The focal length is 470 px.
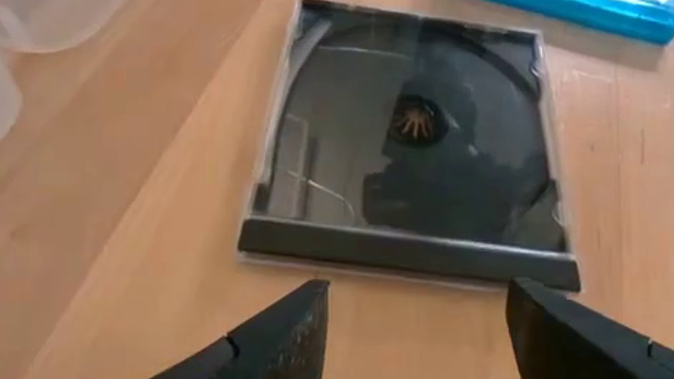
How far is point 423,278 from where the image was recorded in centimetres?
17.2

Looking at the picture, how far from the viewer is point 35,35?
224 millimetres

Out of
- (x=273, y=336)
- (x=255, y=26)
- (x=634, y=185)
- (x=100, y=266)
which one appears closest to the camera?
(x=273, y=336)

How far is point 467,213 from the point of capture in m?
0.189

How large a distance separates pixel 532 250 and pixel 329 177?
0.285 feet

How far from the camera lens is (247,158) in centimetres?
19.7

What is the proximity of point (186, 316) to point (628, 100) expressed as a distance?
9.21 inches

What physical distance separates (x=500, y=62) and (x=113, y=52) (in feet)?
0.618

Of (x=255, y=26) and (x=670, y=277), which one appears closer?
(x=670, y=277)

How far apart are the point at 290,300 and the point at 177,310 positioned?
3.23 inches

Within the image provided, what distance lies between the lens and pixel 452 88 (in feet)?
0.751

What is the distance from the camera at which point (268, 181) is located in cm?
19.1

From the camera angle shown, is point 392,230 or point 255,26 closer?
point 392,230

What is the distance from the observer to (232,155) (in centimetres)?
19.7

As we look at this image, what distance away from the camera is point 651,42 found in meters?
0.265

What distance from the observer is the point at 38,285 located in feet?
0.525

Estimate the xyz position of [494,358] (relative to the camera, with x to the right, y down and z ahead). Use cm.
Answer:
(5.5, 5.9, 15.8)

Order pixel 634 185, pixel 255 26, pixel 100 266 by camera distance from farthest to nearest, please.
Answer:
pixel 255 26, pixel 634 185, pixel 100 266

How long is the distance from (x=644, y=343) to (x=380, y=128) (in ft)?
0.511

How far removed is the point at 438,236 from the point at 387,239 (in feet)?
0.067

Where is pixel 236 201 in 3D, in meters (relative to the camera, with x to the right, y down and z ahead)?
(-0.039, 0.005, 0.184)

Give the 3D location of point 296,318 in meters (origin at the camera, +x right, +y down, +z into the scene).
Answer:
(-0.007, 0.023, 0.082)
